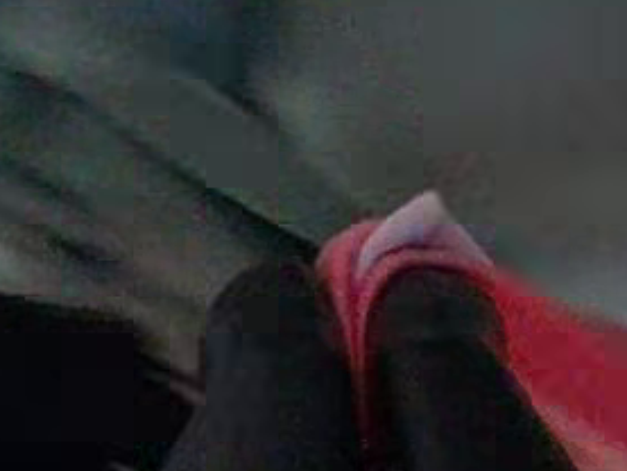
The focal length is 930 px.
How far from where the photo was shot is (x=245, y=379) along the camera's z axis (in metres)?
0.070

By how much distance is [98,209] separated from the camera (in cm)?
95.7

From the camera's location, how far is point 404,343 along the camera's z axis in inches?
2.97

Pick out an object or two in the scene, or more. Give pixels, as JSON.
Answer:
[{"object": "red hanger", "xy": [616, 399]}]

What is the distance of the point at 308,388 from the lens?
0.227ft

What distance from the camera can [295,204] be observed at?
2.847 feet

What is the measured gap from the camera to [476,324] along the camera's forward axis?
7.9 centimetres
